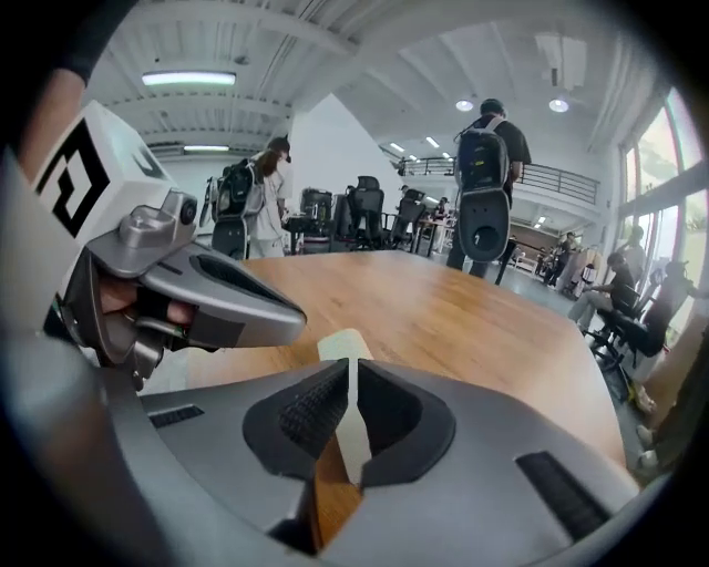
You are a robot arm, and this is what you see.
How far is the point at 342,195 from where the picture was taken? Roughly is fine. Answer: The estimated depth of the point at 342,195 from the camera is 3.45 metres.
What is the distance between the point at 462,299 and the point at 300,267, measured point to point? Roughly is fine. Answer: The vector from the point at 462,299 to the point at 300,267 has a length of 0.52 metres.
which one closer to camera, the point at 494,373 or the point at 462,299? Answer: Comparing the point at 494,373 with the point at 462,299, the nearer to the camera is the point at 494,373.
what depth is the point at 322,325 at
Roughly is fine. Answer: The point at 322,325 has a depth from the camera of 0.28 metres.
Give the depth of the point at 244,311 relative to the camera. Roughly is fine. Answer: From where the picture was taken, the point at 244,311 is about 0.09 metres away.
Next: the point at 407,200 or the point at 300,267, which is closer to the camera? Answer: Of the point at 407,200 and the point at 300,267, the shallower in depth is the point at 300,267.
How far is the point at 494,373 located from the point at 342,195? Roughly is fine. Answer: Measured point to point, the point at 494,373 and the point at 342,195 are 3.87 metres apart.
